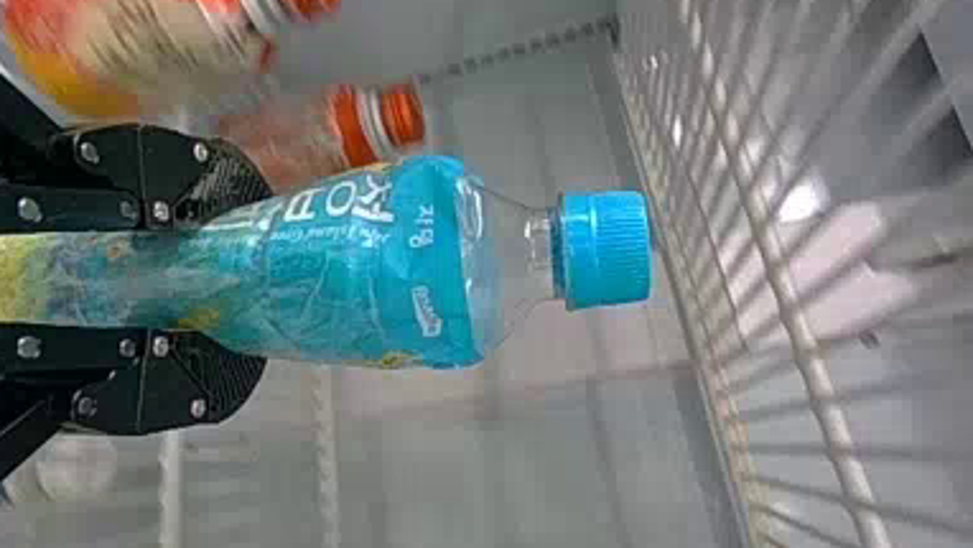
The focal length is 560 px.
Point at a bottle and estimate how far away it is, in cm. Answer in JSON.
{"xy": [383, 271], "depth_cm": 13.2}
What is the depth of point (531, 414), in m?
0.403
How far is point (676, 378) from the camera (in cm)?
38.5
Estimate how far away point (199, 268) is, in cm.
15.2
